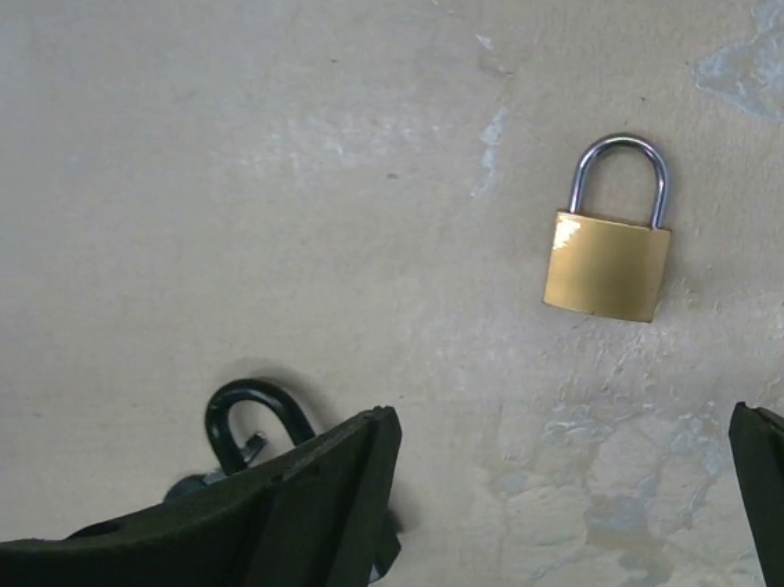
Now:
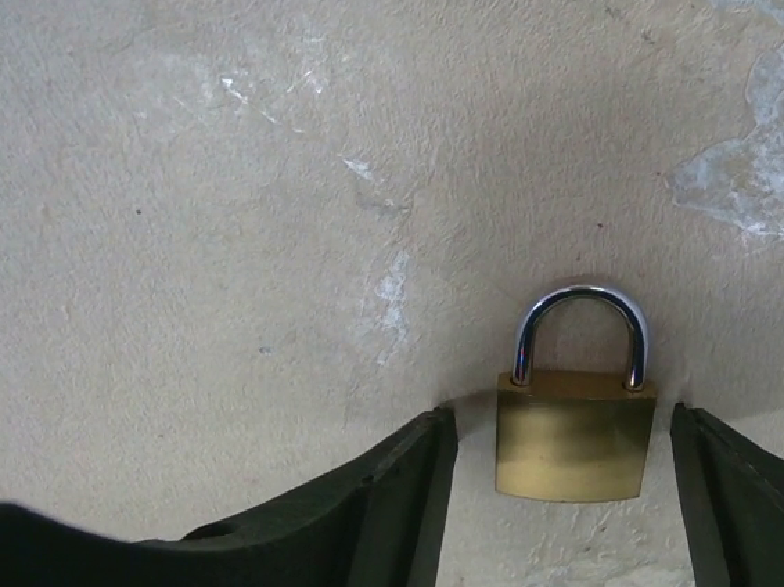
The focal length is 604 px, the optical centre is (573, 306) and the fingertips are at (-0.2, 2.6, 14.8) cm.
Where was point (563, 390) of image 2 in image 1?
[603, 221]
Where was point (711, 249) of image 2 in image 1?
[721, 125]
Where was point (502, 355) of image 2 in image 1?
[561, 197]
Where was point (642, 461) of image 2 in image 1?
[657, 290]
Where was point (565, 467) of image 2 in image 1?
[598, 283]
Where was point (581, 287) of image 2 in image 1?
[624, 139]
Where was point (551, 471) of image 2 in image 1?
[588, 286]
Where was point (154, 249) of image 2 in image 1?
[337, 90]
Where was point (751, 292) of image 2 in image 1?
[748, 163]
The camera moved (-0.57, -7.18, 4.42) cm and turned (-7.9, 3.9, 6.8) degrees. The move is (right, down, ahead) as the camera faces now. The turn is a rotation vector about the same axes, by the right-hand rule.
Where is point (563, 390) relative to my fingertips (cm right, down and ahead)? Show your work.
Same point in image 1: (603, 221)
Lens distortion: small
With the camera's turn undone = (603, 221) rotated by (7.9, -3.9, -6.8) degrees = (547, 133)
Parallax in y = 133 - 390 = -257 px
Pixels from centre = 133 - 306 = -173 px
Depth = (focal length * move down - pixels from centre * move ahead) / parallax = (604 * (-7.18) - (-173) * 4.42) / (-257) = (-4336.72 - (-764.66)) / (-257) = -3572.06 / (-257) = 13.9 cm
Right of the camera = (x - centre x) * depth / focal length = (563 - 573) * 13.9 / 604 = -0.2 cm
Down from the camera = (y - centre y) * depth / focal length = (390 - 306) * 13.9 / 604 = 1.9 cm
From the fingertips = (right, down, depth) - fingertips = (-0.2, 1.9, 13.9) - (-0.2, 2.6, 14.8) = (0.0, -0.7, -0.9) cm
Would the fingertips close on that exact spot? maybe
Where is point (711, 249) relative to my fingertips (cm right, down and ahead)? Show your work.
Same point in image 1: (721, 125)
Lens distortion: small
With the camera's turn undone = (721, 125) rotated by (7.9, -3.9, -6.8) degrees = (657, 18)
Parallax in y = 18 - 249 = -231 px
Pixels from centre = 18 - 306 = -288 px
Depth = (focal length * move down - pixels from centre * move ahead) / parallax = (604 * (-7.18) - (-288) * 4.42) / (-231) = (-4336.72 - (-1272.96)) / (-231) = -3063.76 / (-231) = 13.3 cm
Right of the camera = (x - centre x) * depth / focal length = (711 - 573) * 13.3 / 604 = 3.0 cm
Down from the camera = (y - centre y) * depth / focal length = (249 - 306) * 13.3 / 604 = -1.3 cm
From the fingertips = (right, down, depth) - fingertips = (3.0, -1.3, 13.3) - (-0.2, 2.6, 14.8) = (3.2, -3.9, -1.5) cm
Would the fingertips close on that exact spot? no
